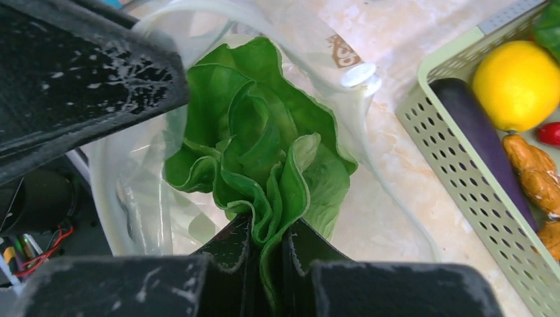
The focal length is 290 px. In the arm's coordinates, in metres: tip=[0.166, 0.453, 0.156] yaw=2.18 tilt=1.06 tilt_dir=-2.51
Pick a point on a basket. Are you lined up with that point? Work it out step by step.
Basket: pixel (529, 267)
Spot straight below the gripper: (280, 207)
Error right in the picture ≈ 0.198 m
Error up in the picture ≈ -0.048 m
Picture right, in the arm's axes = (cos(yaw), sin(yaw)) = (cos(2.18), sin(2.18)) = (-0.572, 0.820)
Picture up, in the arm's axes = (-sin(yaw), cos(yaw)) = (-0.820, -0.572)
Move = error right · picture right + error up · picture up = 0.198 · (-0.572, 0.820) + (-0.048) · (-0.820, -0.572) = (-0.074, 0.190) m
New position = tip + move = (0.166, 0.453) + (-0.074, 0.190) = (0.092, 0.643) m
Distance to move = √((-0.074)² + 0.190²) = 0.204 m
Lined up (within 0.02 m)? 0.204 ≥ 0.02, so no
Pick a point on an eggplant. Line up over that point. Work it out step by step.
Eggplant: pixel (454, 92)
Spot straight below the gripper: (280, 207)
Error right in the picture ≈ 0.155 m
Error up in the picture ≈ 0.098 m
Picture right, in the arm's axes = (cos(yaw), sin(yaw)) = (cos(2.18), sin(2.18)) = (-0.572, 0.820)
Picture up, in the arm's axes = (-sin(yaw), cos(yaw)) = (-0.820, -0.572)
Move = error right · picture right + error up · picture up = 0.155 · (-0.572, 0.820) + 0.098 · (-0.820, -0.572) = (-0.169, 0.071) m
New position = tip + move = (0.166, 0.453) + (-0.169, 0.071) = (-0.003, 0.524) m
Distance to move = √((-0.169)² + 0.071²) = 0.183 m
Lined up before moving (within 0.02 m)? 0.183 ≥ 0.02, so no
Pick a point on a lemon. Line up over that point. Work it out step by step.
Lemon: pixel (516, 82)
Spot straight below the gripper: (280, 207)
Error right in the picture ≈ 0.200 m
Error up in the picture ≈ 0.101 m
Picture right, in the arm's axes = (cos(yaw), sin(yaw)) = (cos(2.18), sin(2.18)) = (-0.572, 0.820)
Picture up, in the arm's axes = (-sin(yaw), cos(yaw)) = (-0.820, -0.572)
Move = error right · picture right + error up · picture up = 0.200 · (-0.572, 0.820) + 0.101 · (-0.820, -0.572) = (-0.197, 0.106) m
New position = tip + move = (0.166, 0.453) + (-0.197, 0.106) = (-0.031, 0.559) m
Distance to move = √((-0.197)² + 0.106²) = 0.224 m
Lined up before moving (within 0.02 m)? 0.224 ≥ 0.02, so no
